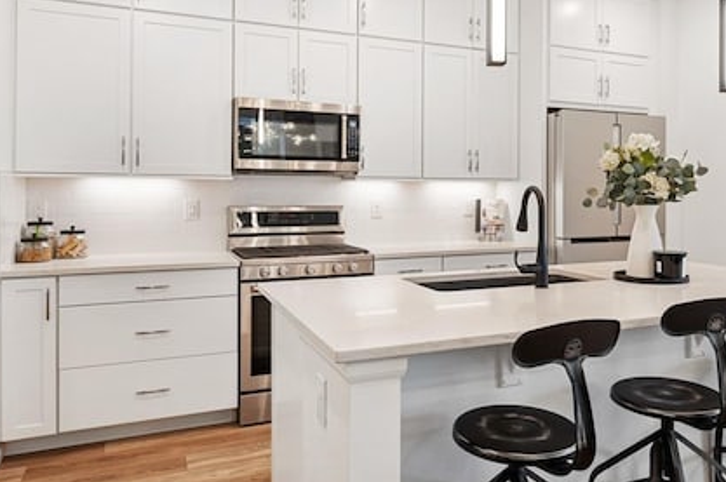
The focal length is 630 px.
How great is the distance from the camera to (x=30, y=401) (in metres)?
3.23

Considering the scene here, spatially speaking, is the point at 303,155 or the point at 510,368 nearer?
the point at 510,368

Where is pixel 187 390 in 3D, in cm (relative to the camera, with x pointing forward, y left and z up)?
(350, 92, -79)

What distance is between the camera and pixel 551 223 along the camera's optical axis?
4.18 m

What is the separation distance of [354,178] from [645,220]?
2.03 meters

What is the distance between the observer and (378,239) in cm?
441

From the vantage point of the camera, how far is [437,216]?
4555 millimetres

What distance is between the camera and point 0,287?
3.13 meters

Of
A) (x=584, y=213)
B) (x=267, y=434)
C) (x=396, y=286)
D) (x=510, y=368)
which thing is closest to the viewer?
(x=510, y=368)

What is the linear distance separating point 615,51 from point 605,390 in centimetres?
305

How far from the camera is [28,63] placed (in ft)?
11.1

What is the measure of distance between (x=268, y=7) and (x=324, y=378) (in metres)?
2.73

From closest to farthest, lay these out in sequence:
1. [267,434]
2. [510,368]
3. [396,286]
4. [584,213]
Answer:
[510,368], [396,286], [267,434], [584,213]

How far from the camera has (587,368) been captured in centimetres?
216

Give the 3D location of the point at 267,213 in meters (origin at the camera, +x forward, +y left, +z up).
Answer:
(4.03, 0.59, 0.18)

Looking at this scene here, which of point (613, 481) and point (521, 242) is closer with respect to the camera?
point (613, 481)

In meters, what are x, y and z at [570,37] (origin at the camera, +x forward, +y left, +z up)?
(4.18, -1.45, 1.42)

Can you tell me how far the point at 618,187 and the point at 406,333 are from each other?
1297mm

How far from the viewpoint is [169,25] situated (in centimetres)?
360

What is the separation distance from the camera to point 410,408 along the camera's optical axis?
6.35 feet

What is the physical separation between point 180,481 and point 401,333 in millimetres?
1795

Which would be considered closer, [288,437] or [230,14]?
[288,437]

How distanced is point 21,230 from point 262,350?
144 centimetres
